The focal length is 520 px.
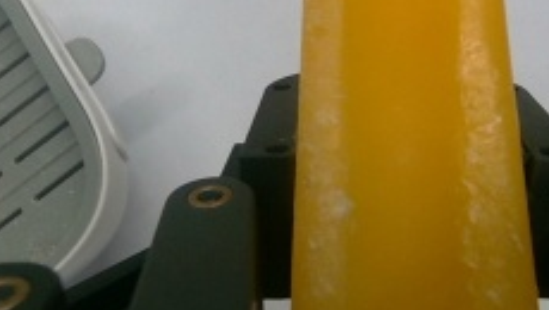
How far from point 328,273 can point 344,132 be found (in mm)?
19

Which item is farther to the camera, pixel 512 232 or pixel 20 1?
pixel 20 1

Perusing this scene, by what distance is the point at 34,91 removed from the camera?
0.664 feet

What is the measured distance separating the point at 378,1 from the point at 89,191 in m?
0.135

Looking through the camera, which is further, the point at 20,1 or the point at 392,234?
the point at 20,1

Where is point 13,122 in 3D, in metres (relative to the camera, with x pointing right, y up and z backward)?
(-0.093, 0.012, -0.203)

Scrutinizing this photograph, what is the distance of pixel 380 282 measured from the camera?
0.222 feet

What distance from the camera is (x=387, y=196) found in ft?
0.228

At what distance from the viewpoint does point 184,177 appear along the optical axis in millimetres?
233

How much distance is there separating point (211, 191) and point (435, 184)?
0.034m

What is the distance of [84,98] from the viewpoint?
0.185 metres

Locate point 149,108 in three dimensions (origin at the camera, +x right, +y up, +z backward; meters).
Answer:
(-0.055, 0.021, -0.243)

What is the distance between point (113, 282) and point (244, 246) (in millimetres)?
20

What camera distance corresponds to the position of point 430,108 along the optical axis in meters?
0.071

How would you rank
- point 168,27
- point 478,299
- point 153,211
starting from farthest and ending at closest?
point 168,27 → point 153,211 → point 478,299

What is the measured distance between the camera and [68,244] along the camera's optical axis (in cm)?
18.4

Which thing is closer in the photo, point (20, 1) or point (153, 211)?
point (20, 1)

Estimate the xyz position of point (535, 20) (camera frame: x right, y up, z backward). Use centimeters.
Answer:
(13.3, 6.9, -24.4)

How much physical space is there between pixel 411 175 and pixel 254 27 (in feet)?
0.642

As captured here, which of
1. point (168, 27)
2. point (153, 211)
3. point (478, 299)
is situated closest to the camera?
point (478, 299)

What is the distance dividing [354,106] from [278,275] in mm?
31

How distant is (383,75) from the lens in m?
0.073

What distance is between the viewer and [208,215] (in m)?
0.076
